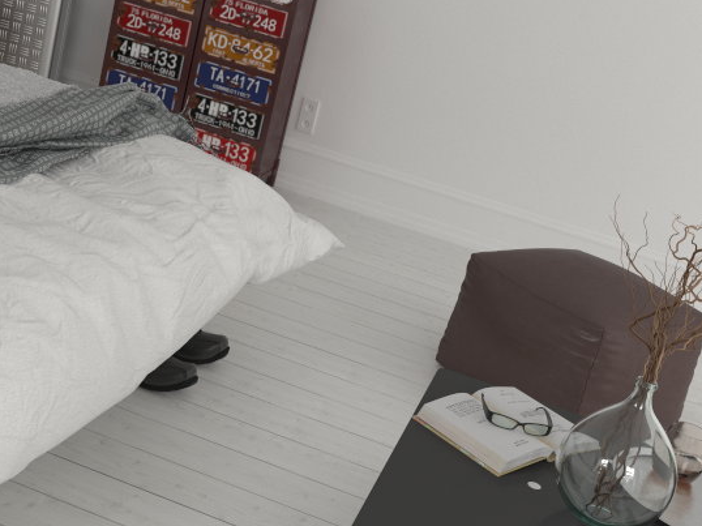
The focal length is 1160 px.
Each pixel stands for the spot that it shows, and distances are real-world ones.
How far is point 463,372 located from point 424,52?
66.3 inches

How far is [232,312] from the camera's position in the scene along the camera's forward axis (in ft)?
11.3

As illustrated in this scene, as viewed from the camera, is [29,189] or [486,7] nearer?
[29,189]

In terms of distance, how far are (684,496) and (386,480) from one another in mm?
646

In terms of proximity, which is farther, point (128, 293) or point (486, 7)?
point (486, 7)

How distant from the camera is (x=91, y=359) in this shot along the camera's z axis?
2036 mm

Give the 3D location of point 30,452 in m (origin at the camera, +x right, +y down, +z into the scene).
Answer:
(-0.51, 0.30, 1.85)

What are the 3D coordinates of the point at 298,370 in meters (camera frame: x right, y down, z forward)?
(-0.15, 0.29, 3.19)

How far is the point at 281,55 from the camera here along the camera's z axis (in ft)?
14.6

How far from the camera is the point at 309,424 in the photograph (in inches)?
114

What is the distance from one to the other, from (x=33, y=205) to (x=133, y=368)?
16.7 inches

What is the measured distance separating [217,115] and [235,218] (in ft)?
6.23

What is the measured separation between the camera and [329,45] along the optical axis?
4.67 meters

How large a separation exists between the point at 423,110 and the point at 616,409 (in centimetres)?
271

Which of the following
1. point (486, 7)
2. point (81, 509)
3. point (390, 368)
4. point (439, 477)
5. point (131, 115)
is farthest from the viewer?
point (486, 7)

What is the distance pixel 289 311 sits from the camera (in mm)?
3574

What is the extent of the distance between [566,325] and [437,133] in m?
1.73

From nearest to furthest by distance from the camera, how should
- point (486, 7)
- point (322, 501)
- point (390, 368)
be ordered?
point (322, 501), point (390, 368), point (486, 7)

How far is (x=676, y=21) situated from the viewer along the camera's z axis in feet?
14.1

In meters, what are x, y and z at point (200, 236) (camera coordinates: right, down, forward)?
(-0.34, -0.06, 2.56)

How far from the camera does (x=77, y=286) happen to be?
2097 millimetres

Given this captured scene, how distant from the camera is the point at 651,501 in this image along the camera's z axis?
6.63 feet

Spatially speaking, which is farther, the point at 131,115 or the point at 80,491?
the point at 131,115
